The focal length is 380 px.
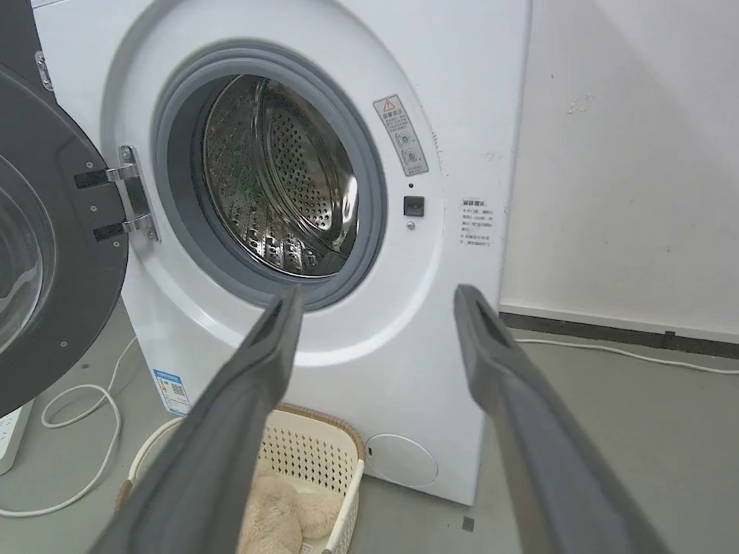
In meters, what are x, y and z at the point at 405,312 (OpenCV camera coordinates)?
(0.043, 0.043, 0.464)

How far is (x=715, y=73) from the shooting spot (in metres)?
0.647

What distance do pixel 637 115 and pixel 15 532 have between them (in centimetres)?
132.0

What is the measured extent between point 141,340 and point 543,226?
86.6 centimetres

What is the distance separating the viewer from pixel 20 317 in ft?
1.526

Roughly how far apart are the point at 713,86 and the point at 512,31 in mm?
641

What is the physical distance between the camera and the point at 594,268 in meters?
0.868

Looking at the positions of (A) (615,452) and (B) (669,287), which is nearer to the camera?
(A) (615,452)

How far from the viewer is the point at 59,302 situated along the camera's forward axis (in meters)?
0.491

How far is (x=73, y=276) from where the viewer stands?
1.626 ft

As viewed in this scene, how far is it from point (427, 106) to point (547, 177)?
1.929ft

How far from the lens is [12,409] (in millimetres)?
487

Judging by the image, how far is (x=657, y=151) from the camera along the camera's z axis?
73.0cm

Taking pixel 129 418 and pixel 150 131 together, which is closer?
pixel 150 131

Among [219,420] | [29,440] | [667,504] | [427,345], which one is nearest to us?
[219,420]

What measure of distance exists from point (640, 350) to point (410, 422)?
2.265 ft

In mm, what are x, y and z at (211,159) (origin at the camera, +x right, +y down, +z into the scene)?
(-248, -184, 586)

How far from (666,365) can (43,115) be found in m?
1.203

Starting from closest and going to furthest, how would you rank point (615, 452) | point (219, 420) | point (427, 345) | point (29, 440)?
point (219, 420) → point (427, 345) → point (615, 452) → point (29, 440)

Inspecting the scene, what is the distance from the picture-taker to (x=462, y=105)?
13.07 inches

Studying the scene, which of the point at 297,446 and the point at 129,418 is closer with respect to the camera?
the point at 297,446

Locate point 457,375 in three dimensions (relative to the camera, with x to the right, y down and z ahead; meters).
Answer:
(0.106, 0.120, 0.463)

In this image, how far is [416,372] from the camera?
48.4 centimetres
